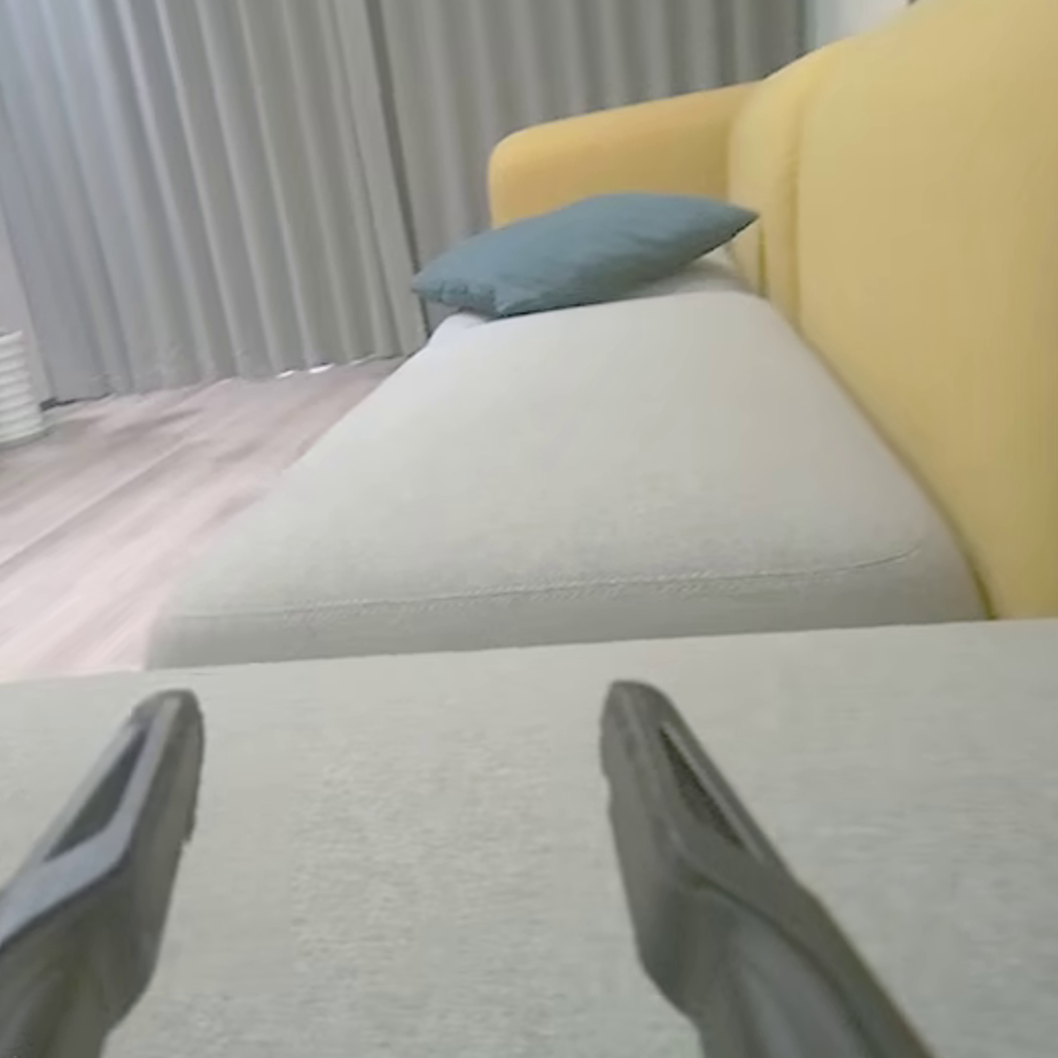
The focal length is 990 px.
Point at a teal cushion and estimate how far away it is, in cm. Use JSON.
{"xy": [563, 260], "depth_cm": 162.2}
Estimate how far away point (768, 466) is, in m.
0.690
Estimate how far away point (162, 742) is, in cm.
10.0
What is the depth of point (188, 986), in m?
0.279
